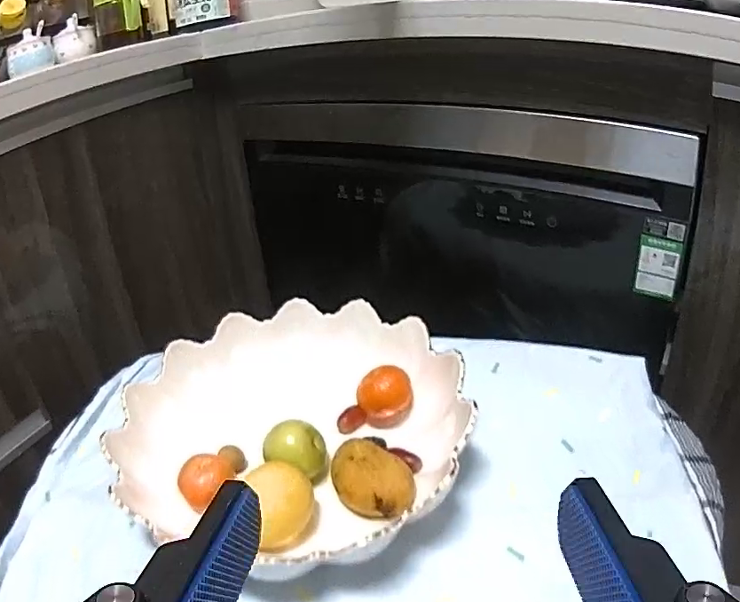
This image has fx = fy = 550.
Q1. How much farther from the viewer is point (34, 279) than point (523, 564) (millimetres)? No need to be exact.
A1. ~242 mm

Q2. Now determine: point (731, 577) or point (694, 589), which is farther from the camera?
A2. Point (731, 577)

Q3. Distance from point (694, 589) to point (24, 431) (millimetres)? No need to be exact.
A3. ~718 mm

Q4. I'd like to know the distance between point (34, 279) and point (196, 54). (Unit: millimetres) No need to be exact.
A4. ~358 mm

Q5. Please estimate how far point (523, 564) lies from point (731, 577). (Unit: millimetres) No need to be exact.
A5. ~561 mm

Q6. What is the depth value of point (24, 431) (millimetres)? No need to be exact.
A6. ~579 mm

